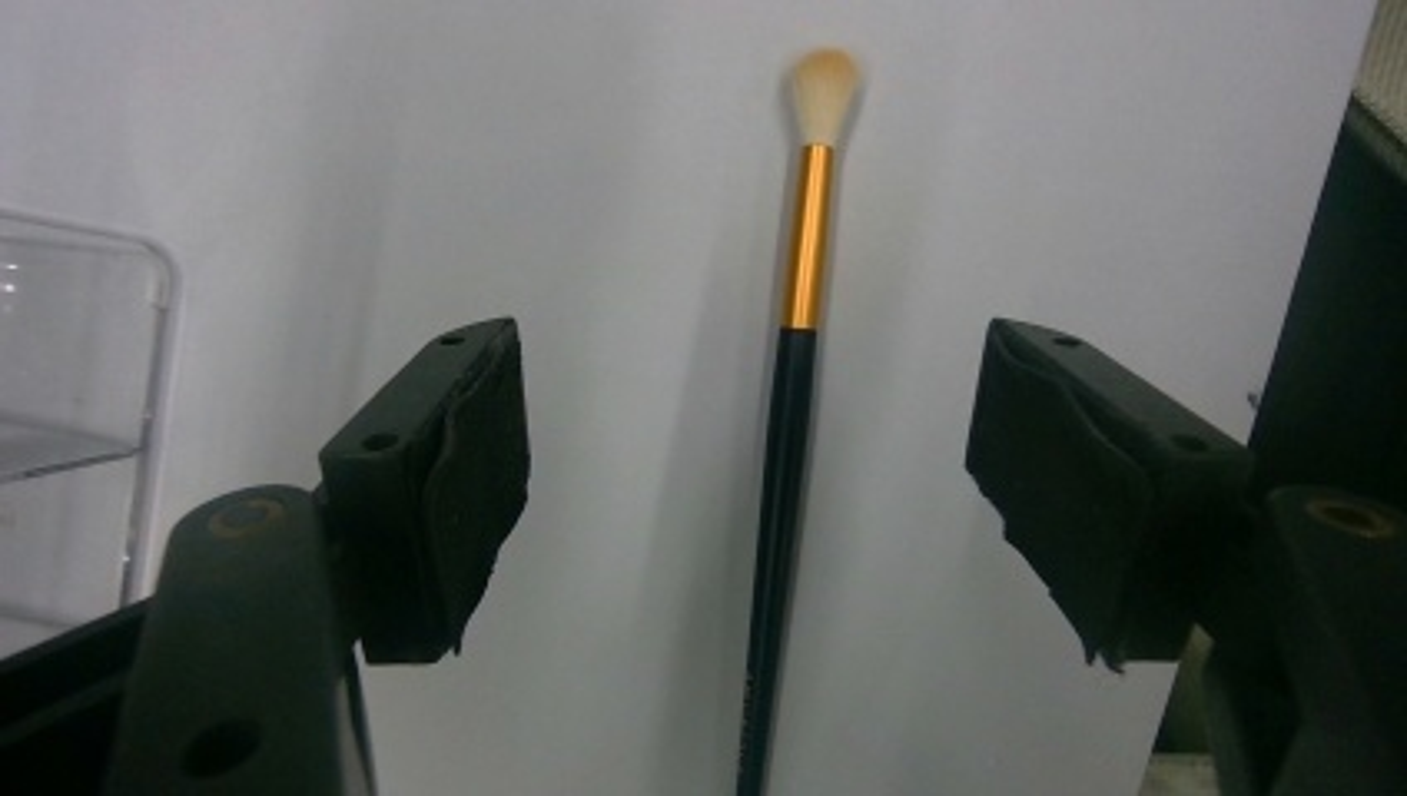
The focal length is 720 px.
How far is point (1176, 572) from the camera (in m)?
0.07
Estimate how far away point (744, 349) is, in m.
0.15
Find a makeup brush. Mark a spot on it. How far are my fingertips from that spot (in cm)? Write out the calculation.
Where the fingertips would meet: pixel (735, 367), depth ~ 10.8 cm
Makeup brush: pixel (824, 74), depth ~ 14.3 cm
Ahead = object depth - fingertip depth = 14.3 - 10.8 = 3.5 cm
Right of the fingertips ~ 2.0 cm
Down from the fingertips ~ -6.0 cm
Distance = sqrt(ahead**2 + right**2 + down**2) = sqrt(3.5**2 + 2.0**2 + (-6.0)**2) = 7.2 cm
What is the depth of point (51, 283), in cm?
14.8
